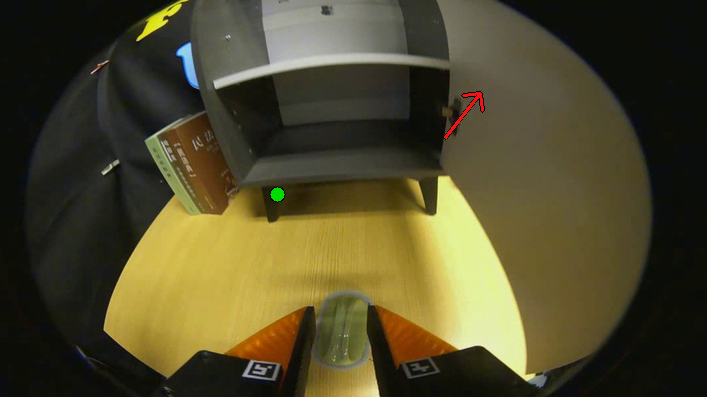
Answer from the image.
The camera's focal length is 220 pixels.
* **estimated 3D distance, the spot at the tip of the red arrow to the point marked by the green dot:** 0.378 m.
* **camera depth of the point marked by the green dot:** 0.398 m.
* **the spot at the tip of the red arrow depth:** 0.173 m.
